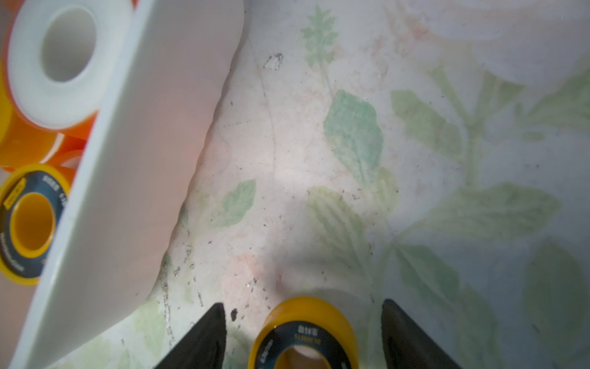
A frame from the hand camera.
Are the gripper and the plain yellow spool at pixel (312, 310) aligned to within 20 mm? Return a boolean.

true

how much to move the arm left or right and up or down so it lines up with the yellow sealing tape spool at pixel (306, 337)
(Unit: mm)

3 right; 5 down

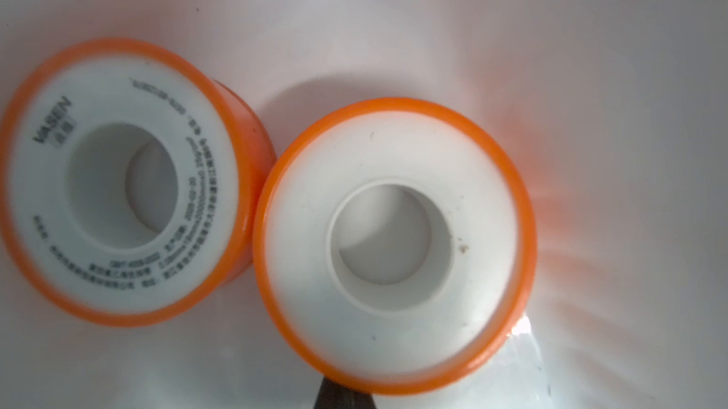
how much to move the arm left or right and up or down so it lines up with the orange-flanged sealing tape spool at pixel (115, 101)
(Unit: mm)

57 left; 72 up

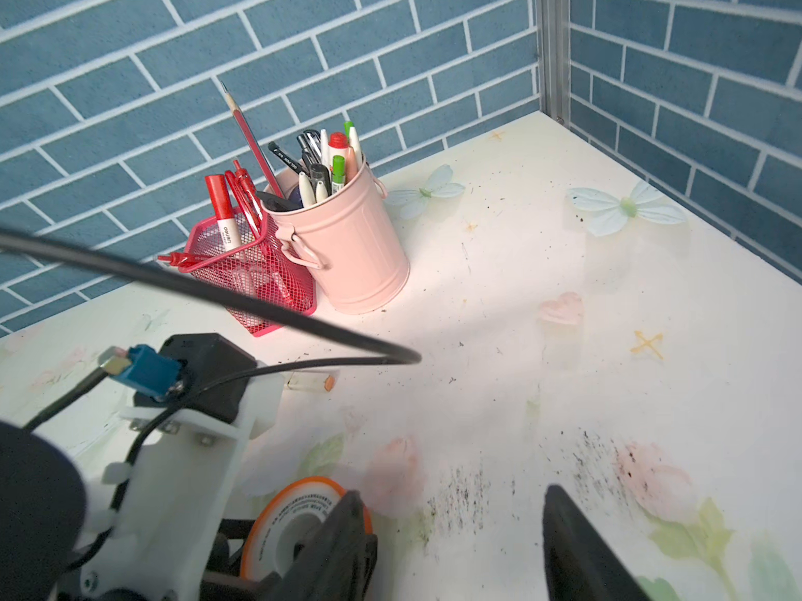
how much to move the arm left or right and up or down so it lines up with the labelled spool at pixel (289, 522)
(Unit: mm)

90 left; 107 down

